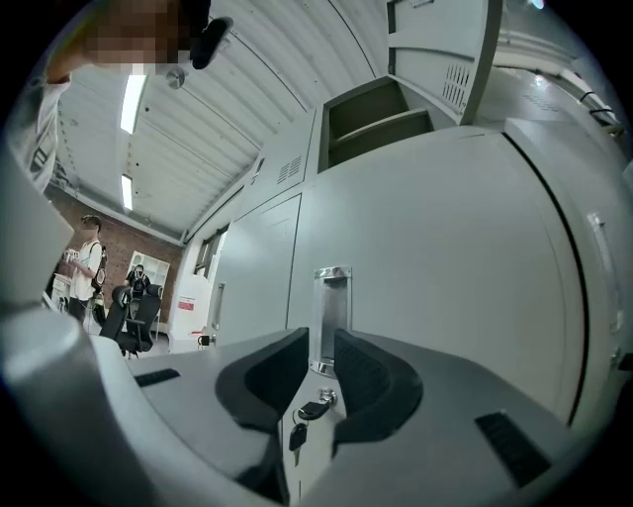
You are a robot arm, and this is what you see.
As seen in the photo, which lies farther from the camera: point (308, 297) or point (419, 299)?
a. point (419, 299)
b. point (308, 297)
b
Any idea how far point (228, 220) is from point (308, 297)?
a. 134 cm
b. 61 cm
c. 644 cm
d. 293 cm
d
Let me know the depth of point (319, 264).
a. 10 cm
b. 18 cm
b
Relative to point (381, 241), how far back does point (228, 220) sit?
a. 235 cm
b. 139 cm
c. 49 cm
d. 83 cm
a
